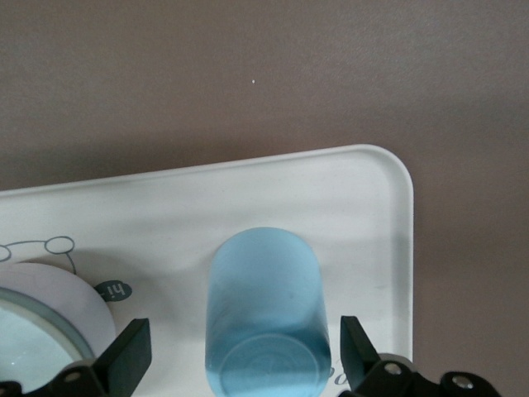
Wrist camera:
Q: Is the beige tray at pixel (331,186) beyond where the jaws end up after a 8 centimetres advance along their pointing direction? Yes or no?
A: no
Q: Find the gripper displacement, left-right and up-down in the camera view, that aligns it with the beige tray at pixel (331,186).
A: 5.0 centimetres to the right, then 6.9 centimetres up
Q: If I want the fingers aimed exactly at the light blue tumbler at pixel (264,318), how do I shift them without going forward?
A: 0.9 centimetres to the right, then 1.7 centimetres up
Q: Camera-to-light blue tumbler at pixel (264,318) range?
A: ~13.2 centimetres
